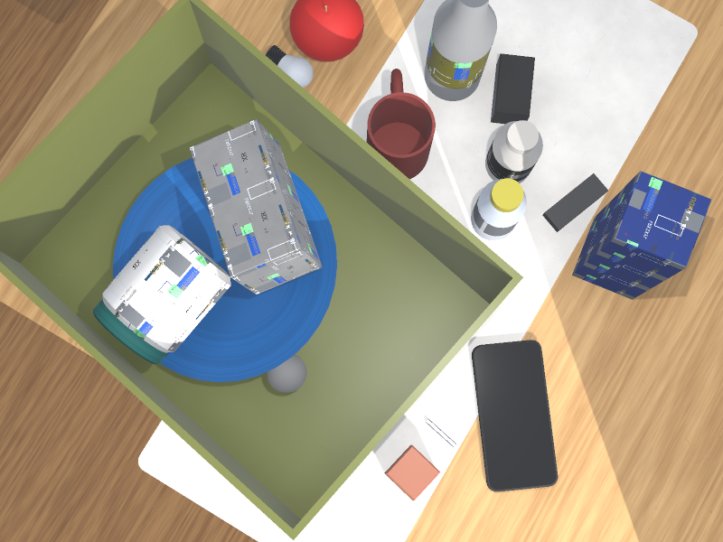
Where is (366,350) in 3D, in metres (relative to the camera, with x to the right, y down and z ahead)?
(0.005, 0.081, 1.155)

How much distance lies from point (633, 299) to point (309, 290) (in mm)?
333

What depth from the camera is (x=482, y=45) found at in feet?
3.484

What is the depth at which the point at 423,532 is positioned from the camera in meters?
1.129

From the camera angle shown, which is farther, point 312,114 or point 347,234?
point 347,234

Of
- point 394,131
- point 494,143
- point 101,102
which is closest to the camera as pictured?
point 101,102

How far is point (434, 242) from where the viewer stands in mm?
1119

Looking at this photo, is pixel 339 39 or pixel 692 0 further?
pixel 692 0

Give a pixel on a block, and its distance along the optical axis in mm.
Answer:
(412, 472), 1101 mm

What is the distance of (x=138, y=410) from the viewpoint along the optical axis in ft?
6.649

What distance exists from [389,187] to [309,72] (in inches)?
7.46

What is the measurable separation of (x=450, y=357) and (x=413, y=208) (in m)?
0.155

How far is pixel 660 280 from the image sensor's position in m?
1.054

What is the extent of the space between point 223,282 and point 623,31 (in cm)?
50.7

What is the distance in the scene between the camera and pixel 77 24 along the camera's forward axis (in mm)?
2146

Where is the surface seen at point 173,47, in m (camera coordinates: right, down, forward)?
(-0.180, -0.213, 1.090)

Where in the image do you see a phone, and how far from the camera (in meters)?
(514, 415), 1.141 meters

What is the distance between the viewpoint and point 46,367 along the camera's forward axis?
203.8 cm

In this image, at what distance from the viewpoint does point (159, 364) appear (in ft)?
3.776
